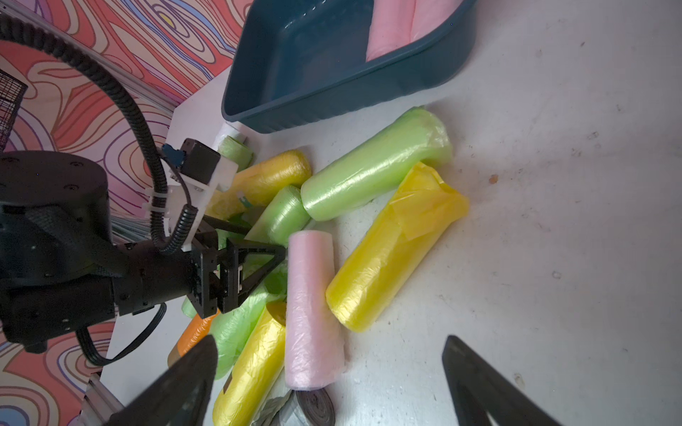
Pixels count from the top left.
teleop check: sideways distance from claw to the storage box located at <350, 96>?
2.2 cm right
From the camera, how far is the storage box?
27.5 cm
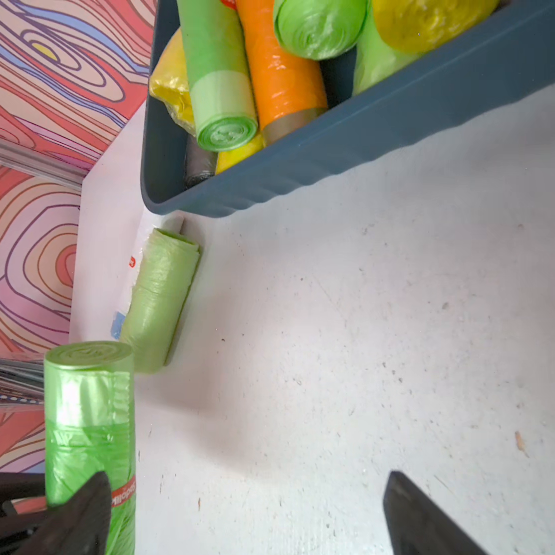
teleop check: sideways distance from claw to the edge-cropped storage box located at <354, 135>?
5.0 cm right
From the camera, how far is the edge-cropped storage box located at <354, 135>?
16.0 cm
